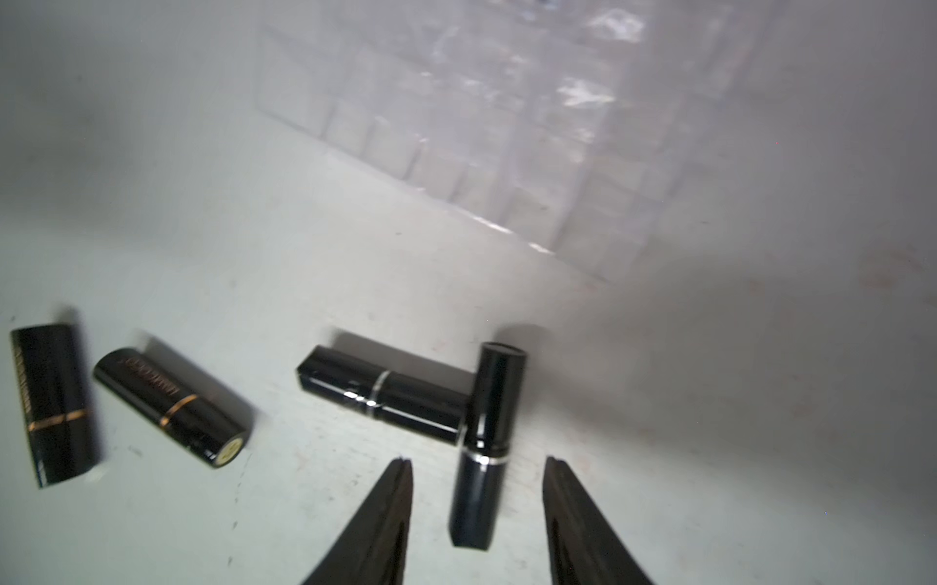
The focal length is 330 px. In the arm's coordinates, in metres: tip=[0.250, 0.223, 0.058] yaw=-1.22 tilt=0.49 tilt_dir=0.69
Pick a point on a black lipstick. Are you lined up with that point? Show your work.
Black lipstick: at (496, 391)
Where the gripper would land: (489, 428)
Error right in the image ≈ 0.002 m
Error up in the image ≈ 0.013 m
Image right, in the arm's axes = (cos(yaw), sin(yaw)) = (cos(-1.22), sin(-1.22)) = (0.344, -0.939)
Image up, in the arm's axes = (-sin(yaw), cos(yaw)) = (0.939, 0.344)
Move = error right · image right + error up · image up = 0.002 · (0.344, -0.939) + 0.013 · (0.939, 0.344) = (0.013, 0.003) m
Target = tip + move = (0.250, 0.223) + (0.013, 0.003) = (0.263, 0.226) m
Distance to move = √(0.013² + 0.003²) = 0.013 m
Lined up (within 0.02 m)? 0.013 < 0.02, so yes
